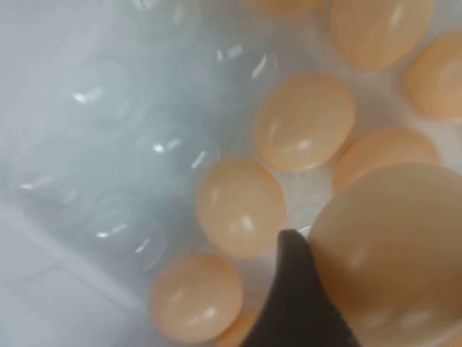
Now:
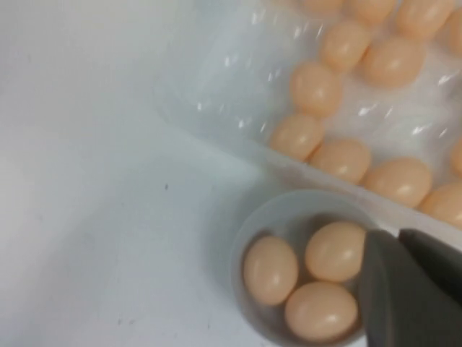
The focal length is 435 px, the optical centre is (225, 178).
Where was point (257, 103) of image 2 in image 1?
[141, 178]
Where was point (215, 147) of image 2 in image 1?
[67, 245]
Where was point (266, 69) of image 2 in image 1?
[160, 112]
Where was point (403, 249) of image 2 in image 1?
on the gripper
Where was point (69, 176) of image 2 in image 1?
out of view
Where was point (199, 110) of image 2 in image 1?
[41, 172]
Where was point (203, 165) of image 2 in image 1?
[46, 273]
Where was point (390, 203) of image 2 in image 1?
out of view
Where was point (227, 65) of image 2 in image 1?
[91, 90]
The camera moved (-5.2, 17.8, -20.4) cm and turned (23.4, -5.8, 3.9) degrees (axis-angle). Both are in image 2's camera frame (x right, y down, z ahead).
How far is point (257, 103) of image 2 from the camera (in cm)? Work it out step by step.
In image 1: (141, 178)
Lens distortion: small
Without the rotation = (141, 178) rotated by (-23.4, 5.8, -3.9) degrees = (188, 370)
Shift in y = 370 - 103 = 267 px
Pixels from centre = 370 - 178 = 192 px
Depth = (focal length × move down - pixels from centre × move ahead) / shift = (435 × 17.8 - 192 × (-20.4)) / 267 = (7743 - (-3916.8)) / 267 = 11659.8 / 267 = 43.7 cm
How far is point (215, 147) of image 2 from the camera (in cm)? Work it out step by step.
In image 1: (67, 245)
Lens distortion: small
Without the rotation = (67, 245) rotated by (-23.4, 5.8, -3.9) degrees = (106, 457)
Shift in y = 457 - 147 = 310 px
Pixels from centre = 457 - 178 = 279 px
Depth = (focal length × move down - pixels from centre × move ahead) / shift = (435 × 17.8 - 279 × (-20.4)) / 310 = (7743 - (-5691.6)) / 310 = 13434.6 / 310 = 43.3 cm
